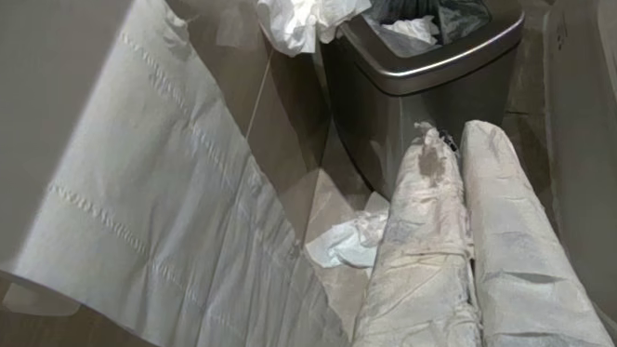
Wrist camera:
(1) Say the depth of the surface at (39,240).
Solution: About 17 cm.
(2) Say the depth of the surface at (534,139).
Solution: About 84 cm.
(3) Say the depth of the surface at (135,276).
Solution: About 21 cm.
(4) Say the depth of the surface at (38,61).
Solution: About 18 cm.
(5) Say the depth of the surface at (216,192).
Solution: About 26 cm.
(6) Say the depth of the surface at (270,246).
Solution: About 32 cm.
